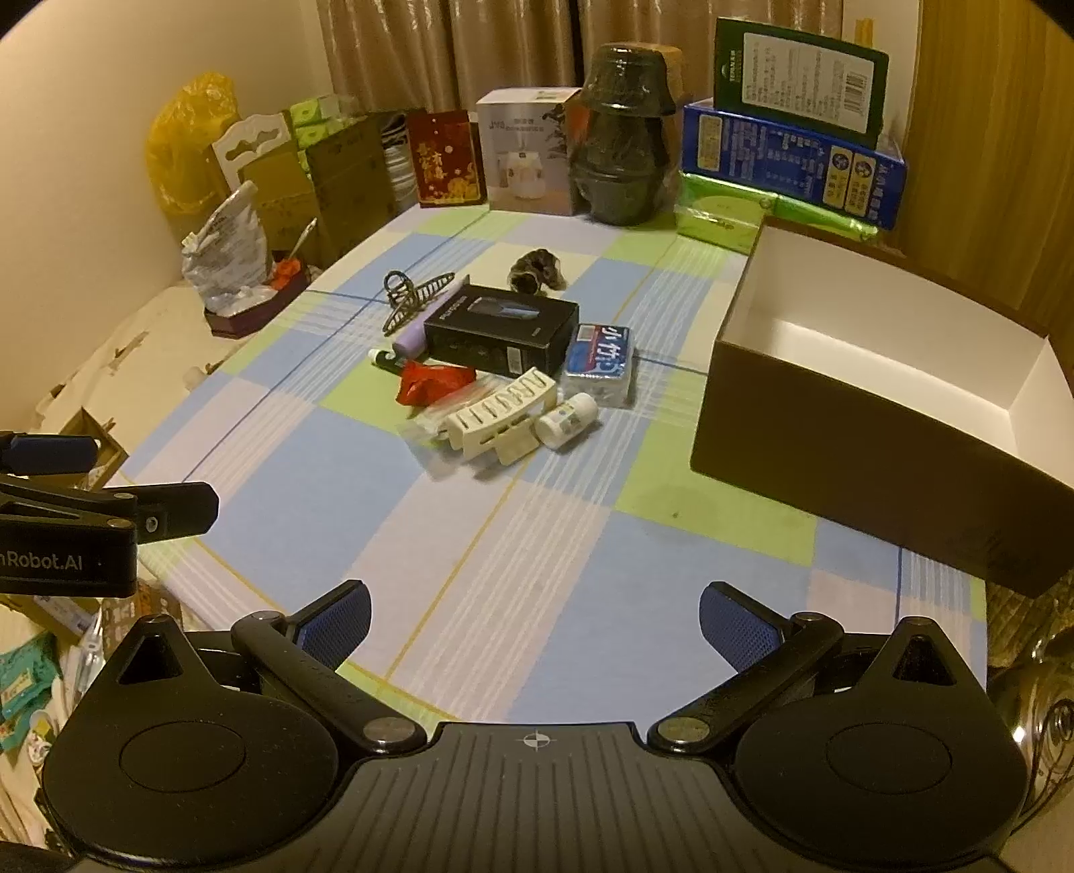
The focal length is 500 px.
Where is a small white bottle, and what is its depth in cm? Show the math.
Pixel: (569, 420)
Endpoints: (539, 440), (596, 403)
Apparent span = √((596 − 539)² + (440 − 403)²) = 68 px
True span ≈ 5.2 cm
Depth = focal length × true span ÷ apparent span = 500 × 5.2 ÷ 68 = 38.2 cm
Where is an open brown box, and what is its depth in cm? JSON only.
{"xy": [873, 377], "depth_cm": 41.0}
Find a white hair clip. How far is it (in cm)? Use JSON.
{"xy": [501, 417], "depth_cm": 35.2}
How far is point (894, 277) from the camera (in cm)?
36.3
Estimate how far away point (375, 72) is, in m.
1.435
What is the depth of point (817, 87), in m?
0.363
